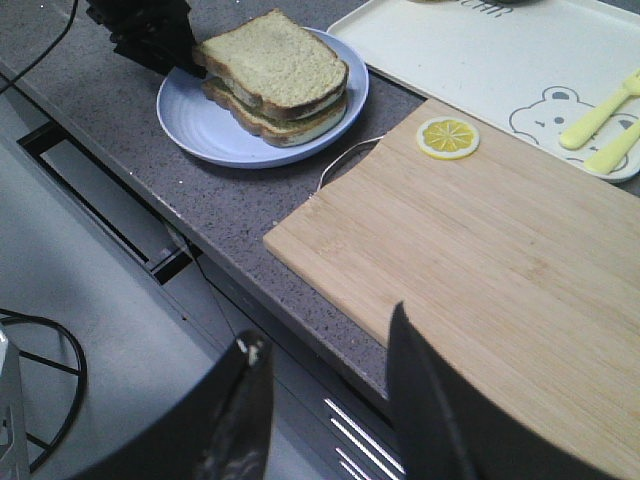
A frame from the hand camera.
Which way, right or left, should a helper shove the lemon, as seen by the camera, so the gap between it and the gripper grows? right
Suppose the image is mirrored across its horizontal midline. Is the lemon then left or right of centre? right
